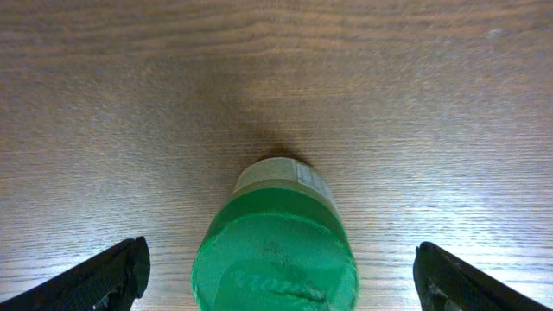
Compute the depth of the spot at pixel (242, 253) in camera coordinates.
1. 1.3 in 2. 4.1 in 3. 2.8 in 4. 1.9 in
2
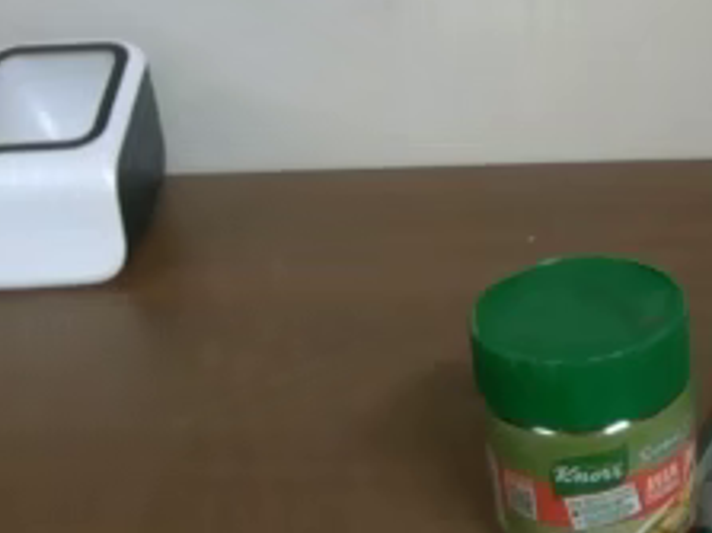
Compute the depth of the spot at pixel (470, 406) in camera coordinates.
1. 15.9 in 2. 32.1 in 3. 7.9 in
1
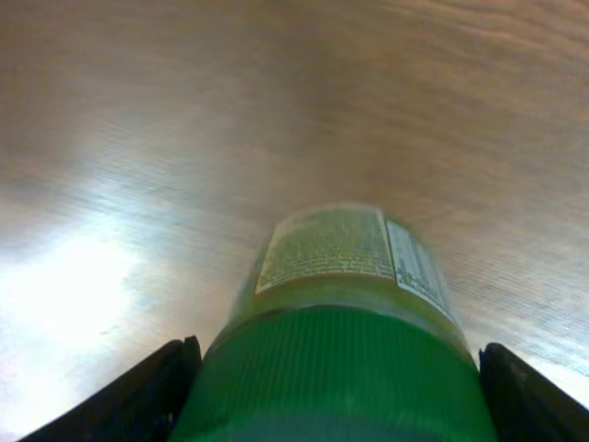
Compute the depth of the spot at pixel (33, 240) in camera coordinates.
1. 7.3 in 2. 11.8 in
2
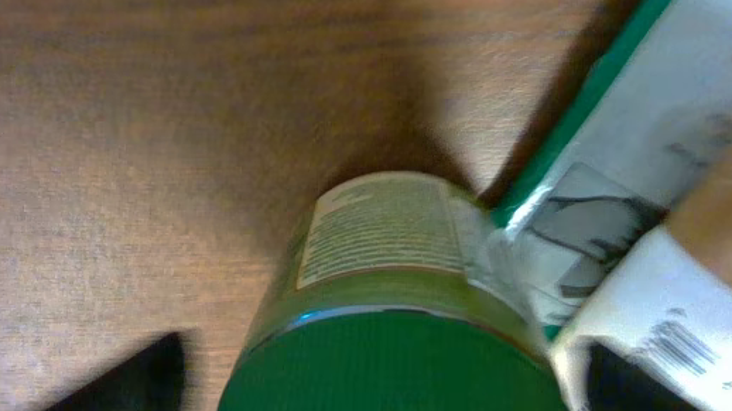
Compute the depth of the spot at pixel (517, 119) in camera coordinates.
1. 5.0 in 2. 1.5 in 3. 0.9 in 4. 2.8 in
1
